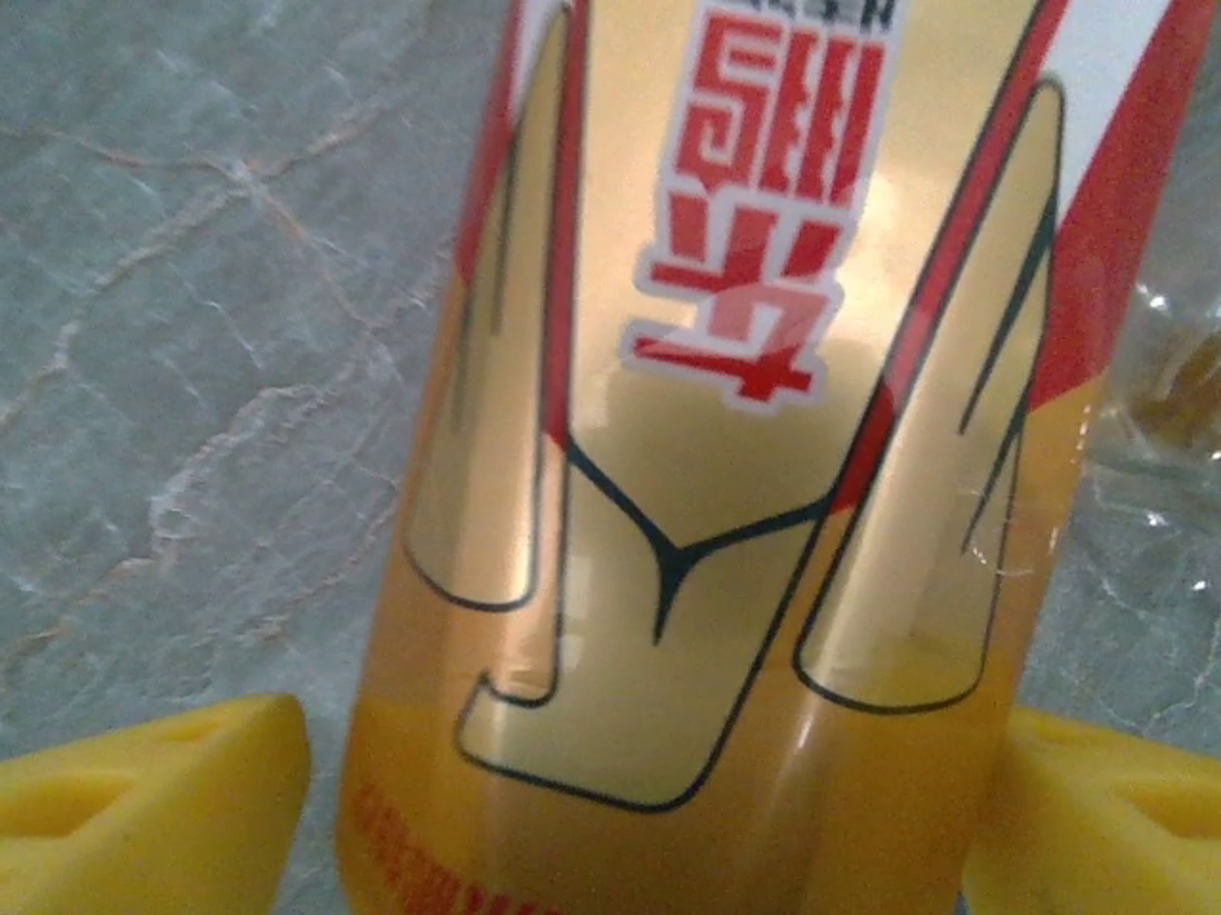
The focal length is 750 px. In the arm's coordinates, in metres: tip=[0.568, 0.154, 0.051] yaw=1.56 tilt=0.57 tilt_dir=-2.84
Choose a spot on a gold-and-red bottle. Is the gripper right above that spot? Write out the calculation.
Gold-and-red bottle: at (745, 479)
Where the gripper would land: (621, 731)
Offset right in the picture ≈ 0.017 m
Offset up in the picture ≈ 0.029 m
Picture right, in the arm's axes = (cos(yaw), sin(yaw)) = (cos(1.56), sin(1.56)) = (0.011, 1.000)
Picture up, in the arm's axes = (-sin(yaw), cos(yaw)) = (-1.000, 0.011)
Move = offset right · picture right + offset up · picture up = 0.017 · (0.011, 1.000) + 0.029 · (-1.000, 0.011) = (-0.029, 0.017) m
New position = tip + move = (0.568, 0.154) + (-0.029, 0.017) = (0.539, 0.171) m
Distance to move = √((-0.029)² + 0.017²) = 0.034 m
Lined up (within 0.02 m)? 0.034 ≥ 0.02, so no
